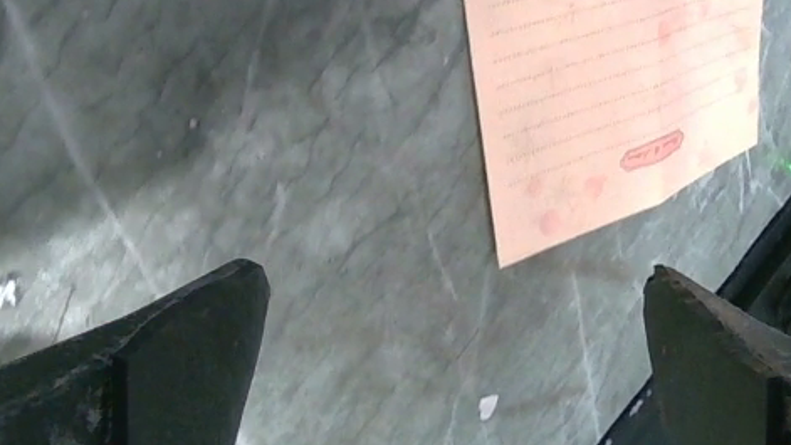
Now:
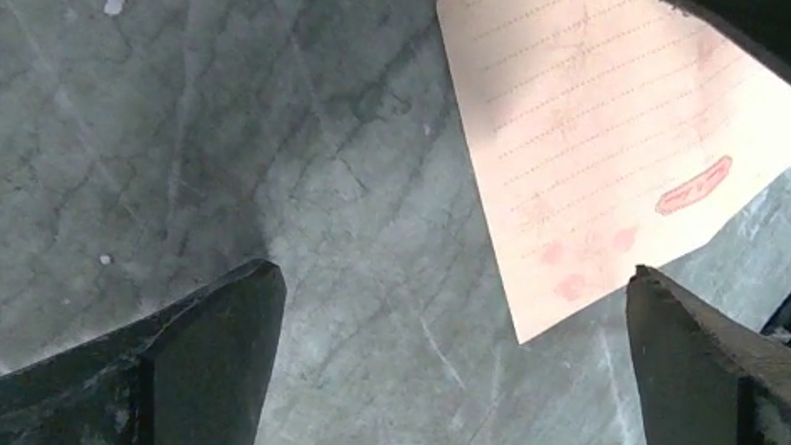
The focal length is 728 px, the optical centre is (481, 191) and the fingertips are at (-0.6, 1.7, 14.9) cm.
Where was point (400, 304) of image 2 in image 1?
[412, 211]
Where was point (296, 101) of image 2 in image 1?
[350, 18]
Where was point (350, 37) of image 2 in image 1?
out of view
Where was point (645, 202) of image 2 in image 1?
[612, 156]
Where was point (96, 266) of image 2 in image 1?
[186, 127]
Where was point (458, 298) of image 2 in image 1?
[457, 216]
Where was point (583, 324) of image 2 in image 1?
[558, 263]
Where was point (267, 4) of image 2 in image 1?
out of view
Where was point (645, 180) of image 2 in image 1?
[613, 136]
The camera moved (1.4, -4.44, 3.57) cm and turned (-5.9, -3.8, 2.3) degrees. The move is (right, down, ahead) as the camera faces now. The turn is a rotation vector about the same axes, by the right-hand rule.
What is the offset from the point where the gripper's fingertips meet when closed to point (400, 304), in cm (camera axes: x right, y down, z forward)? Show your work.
Match in image 1: (412, 211)
Lens distortion: small
With the camera's turn undone = (412, 211) rotated by (5.9, 3.8, -2.3) degrees = (460, 138)
Disparity in y = 138 - 304 = -166 px
Pixels from centre = 138 - 191 = -53 px
Depth = (focal length * move down - pixels from centre * move ahead) / disparity = (728 * (-4.44) - (-53) * 3.57) / (-166) = (-3232.32 - (-189.21)) / (-166) = -3043.11 / (-166) = 18.3 cm
Right of the camera = (x - centre x) * depth / focal length = (400 - 481) * 18.3 / 728 = -2.0 cm
Down from the camera = (y - centre y) * depth / focal length = (304 - 191) * 18.3 / 728 = 2.8 cm
From the fingertips = (right, down, depth) - fingertips = (-2.0, 2.8, 18.3) - (-0.6, 1.7, 14.9) = (-1.4, 1.1, 3.4) cm
Between the fingers? no
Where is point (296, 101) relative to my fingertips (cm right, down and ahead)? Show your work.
Match in image 1: (350, 18)
Lens distortion: small
With the camera's turn undone = (350, 18) rotated by (5.9, 3.8, -2.3) degrees = (388, -57)
Disparity in y = -57 - 101 = -158 px
Pixels from centre = -57 - 191 = -248 px
Depth = (focal length * move down - pixels from centre * move ahead) / disparity = (728 * (-4.44) - (-248) * 3.57) / (-158) = (-3232.32 - (-885.36)) / (-158) = -2346.96 / (-158) = 14.9 cm
Right of the camera = (x - centre x) * depth / focal length = (296 - 481) * 14.9 / 728 = -3.8 cm
Down from the camera = (y - centre y) * depth / focal length = (101 - 191) * 14.9 / 728 = -1.8 cm
From the fingertips = (right, down, depth) - fingertips = (-3.8, -1.8, 14.9) - (-0.6, 1.7, 14.9) = (-3.2, -3.5, 0.0) cm
Between the fingers? no
